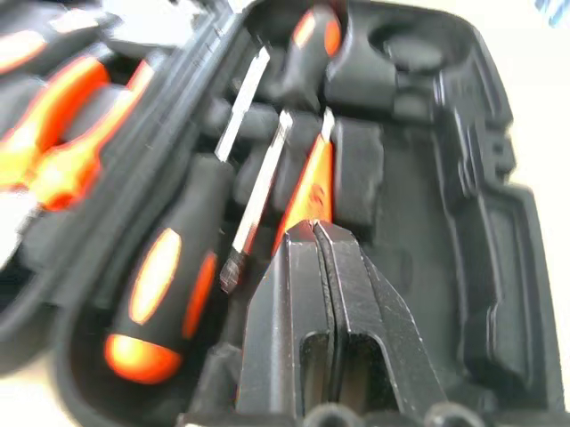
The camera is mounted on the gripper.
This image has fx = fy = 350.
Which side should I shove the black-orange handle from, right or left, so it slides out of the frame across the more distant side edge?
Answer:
left
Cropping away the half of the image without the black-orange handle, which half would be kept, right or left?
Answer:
left
